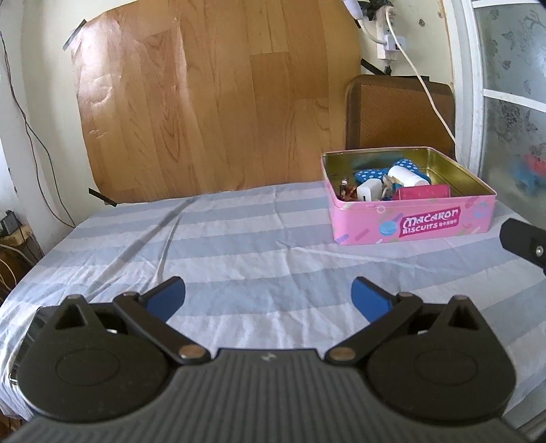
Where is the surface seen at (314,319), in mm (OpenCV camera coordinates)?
(51, 105, 256)

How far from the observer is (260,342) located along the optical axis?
0.239 metres

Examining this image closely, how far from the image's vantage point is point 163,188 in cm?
62.9

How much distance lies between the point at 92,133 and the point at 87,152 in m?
0.058

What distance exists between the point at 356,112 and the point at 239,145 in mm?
295

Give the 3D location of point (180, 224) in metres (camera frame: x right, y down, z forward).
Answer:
(-0.177, 0.005, 0.498)

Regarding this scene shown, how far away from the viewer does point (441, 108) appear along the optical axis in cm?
52.8

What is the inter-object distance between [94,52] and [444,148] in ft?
3.274

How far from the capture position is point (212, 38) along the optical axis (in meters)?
0.449

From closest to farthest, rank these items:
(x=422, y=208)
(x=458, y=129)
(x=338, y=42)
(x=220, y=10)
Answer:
1. (x=422, y=208)
2. (x=220, y=10)
3. (x=338, y=42)
4. (x=458, y=129)

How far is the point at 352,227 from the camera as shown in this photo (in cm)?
34.5

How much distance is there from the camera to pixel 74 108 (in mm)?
503

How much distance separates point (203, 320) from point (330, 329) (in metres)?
0.142

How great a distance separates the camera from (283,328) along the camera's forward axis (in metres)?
0.251

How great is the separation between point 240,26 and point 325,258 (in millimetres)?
512

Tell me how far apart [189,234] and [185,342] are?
1.346 feet

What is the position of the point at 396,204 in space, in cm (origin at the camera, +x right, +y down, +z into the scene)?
(17.7, -2.3, 31.9)

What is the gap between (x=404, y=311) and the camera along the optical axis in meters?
0.079

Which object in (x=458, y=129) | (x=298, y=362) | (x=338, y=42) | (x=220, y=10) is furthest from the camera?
(x=458, y=129)

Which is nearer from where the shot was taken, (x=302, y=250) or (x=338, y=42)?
(x=302, y=250)

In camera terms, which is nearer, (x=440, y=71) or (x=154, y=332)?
(x=154, y=332)

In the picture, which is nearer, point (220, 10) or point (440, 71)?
point (220, 10)

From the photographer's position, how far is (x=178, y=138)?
0.562 metres
